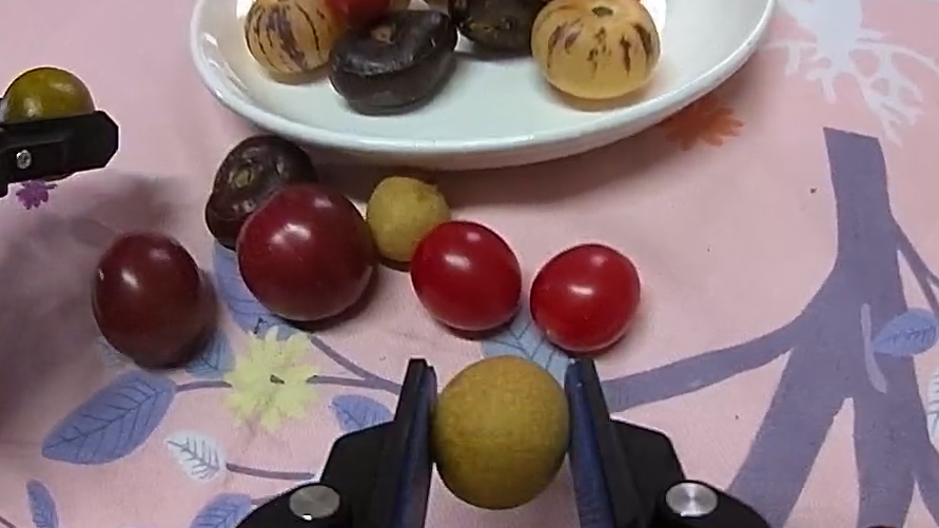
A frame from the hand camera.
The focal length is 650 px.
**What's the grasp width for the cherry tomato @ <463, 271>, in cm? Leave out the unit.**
2.9

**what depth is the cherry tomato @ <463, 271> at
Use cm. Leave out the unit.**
17.4

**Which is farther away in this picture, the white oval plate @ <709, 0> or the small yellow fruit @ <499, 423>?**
white oval plate

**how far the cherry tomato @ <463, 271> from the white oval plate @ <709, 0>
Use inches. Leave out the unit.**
6.9

